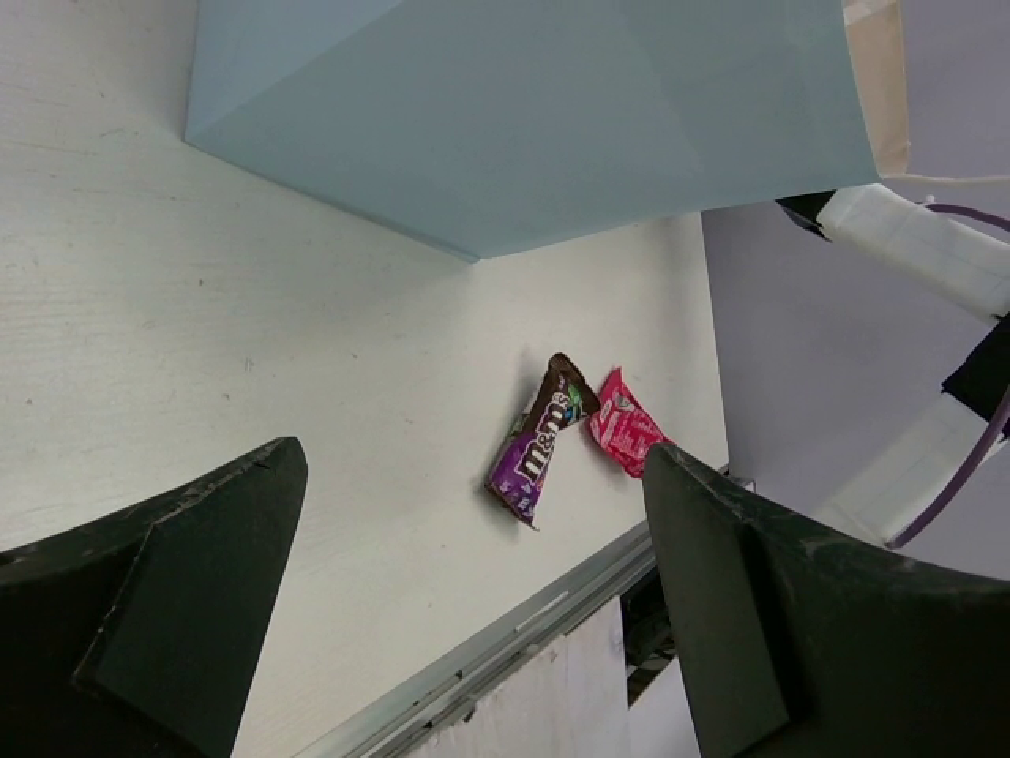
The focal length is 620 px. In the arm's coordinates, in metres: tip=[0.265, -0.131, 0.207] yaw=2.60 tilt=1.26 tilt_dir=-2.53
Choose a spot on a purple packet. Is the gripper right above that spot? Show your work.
Purple packet: at (537, 444)
Spot straight below the gripper: (140, 469)
Offset right in the picture ≈ 0.255 m
Offset up in the picture ≈ 0.024 m
Picture right, in the arm's axes = (cos(yaw), sin(yaw)) = (cos(2.60), sin(2.60)) = (-0.857, 0.516)
Picture up, in the arm's axes = (-sin(yaw), cos(yaw)) = (-0.516, -0.857)
Move = offset right × picture right + offset up × picture up = 0.255 × (-0.857, 0.516) + 0.024 × (-0.516, -0.857) = (-0.231, 0.111) m
Target = tip + move = (0.265, -0.131) + (-0.231, 0.111) = (0.034, -0.020) m
Length of the move = √((-0.231)² + 0.111²) = 0.256 m
Lined up (within 0.02 m)? 0.256 ≥ 0.02, so no
